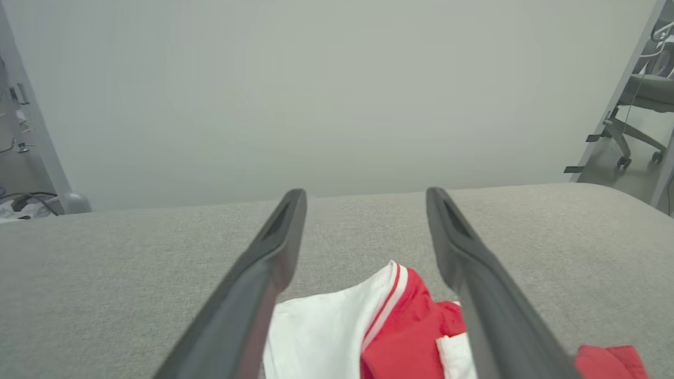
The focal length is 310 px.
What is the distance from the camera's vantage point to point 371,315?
0.236 meters

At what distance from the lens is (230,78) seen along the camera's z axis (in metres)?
0.526

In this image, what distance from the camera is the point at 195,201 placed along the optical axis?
0.650 m

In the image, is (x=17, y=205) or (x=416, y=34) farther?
(x=17, y=205)

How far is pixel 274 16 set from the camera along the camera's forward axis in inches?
18.97

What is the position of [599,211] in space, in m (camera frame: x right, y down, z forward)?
(0.422, 0.036, 0.457)

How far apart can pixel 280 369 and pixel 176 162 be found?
496 millimetres

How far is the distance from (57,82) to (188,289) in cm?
46.8

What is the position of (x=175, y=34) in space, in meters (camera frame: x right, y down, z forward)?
(-0.255, -0.245, 0.478)

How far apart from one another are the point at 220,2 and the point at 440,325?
1.714ft

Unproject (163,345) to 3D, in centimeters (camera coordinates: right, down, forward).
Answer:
(-13.1, 11.8, 23.6)

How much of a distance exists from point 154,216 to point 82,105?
0.304 m

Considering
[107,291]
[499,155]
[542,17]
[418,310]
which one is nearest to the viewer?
[418,310]

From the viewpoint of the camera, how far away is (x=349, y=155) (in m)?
0.644

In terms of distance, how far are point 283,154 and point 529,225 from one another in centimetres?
44.7

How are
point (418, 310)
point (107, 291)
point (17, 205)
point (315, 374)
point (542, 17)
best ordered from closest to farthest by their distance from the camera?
point (315, 374), point (418, 310), point (107, 291), point (542, 17), point (17, 205)

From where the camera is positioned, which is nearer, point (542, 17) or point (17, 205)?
point (542, 17)

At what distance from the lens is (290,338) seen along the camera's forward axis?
0.239 m

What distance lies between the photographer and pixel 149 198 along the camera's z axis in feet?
2.081

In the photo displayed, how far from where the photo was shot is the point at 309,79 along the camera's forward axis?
21.46 inches

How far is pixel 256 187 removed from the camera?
0.653 m

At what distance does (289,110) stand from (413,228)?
334 mm
